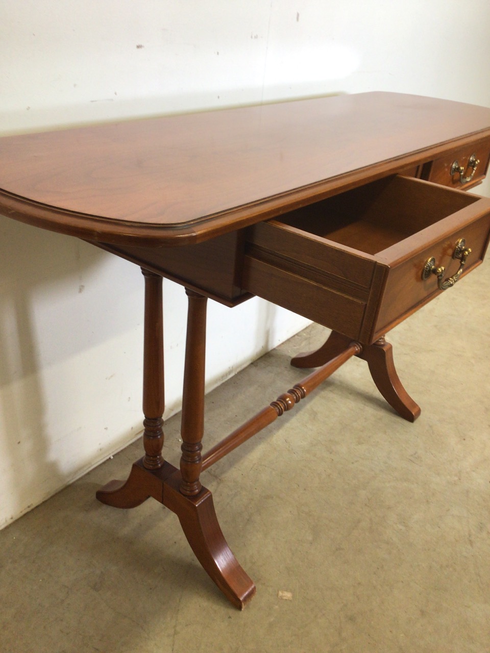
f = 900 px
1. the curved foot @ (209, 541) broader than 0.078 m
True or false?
False.
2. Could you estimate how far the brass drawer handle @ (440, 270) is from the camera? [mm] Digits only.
1298
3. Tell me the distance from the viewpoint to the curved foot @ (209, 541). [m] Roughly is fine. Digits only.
1.55
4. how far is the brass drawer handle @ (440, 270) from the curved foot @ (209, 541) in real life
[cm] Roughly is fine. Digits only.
62
